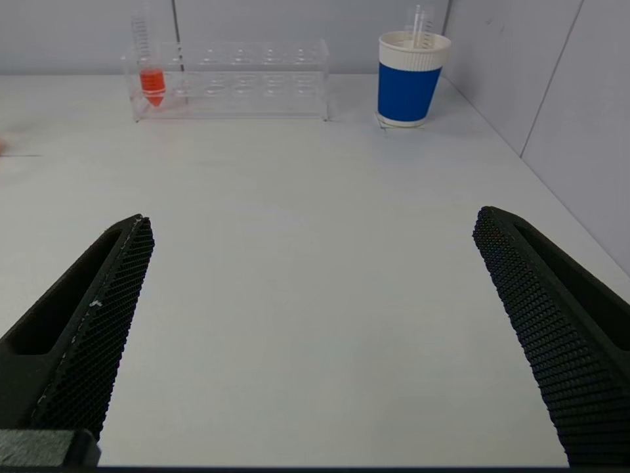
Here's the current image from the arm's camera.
The real-world distance between the surface at [500, 140] and the surface at [449, 31] is approximately 241mm.
The surface at [498, 305] appears at a camera distance of 297mm.
Measured point to point, the surface at [77, 206] and the surface at [533, 450] are 375mm apart.
The surface at [119, 380] appears at a camera distance of 234mm.
The surface at [498, 305] and the surface at [443, 393] sit about 87mm from each other.
Along the camera's viewing axis, the surface at [449, 31] is 645mm out.
